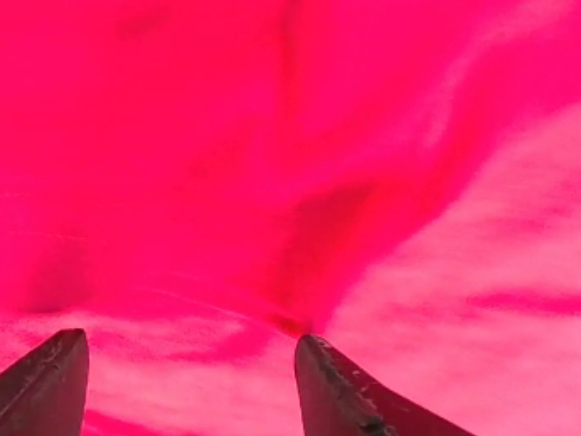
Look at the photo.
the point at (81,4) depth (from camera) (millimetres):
136
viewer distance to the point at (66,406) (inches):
4.8
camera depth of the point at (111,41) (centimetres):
14.0
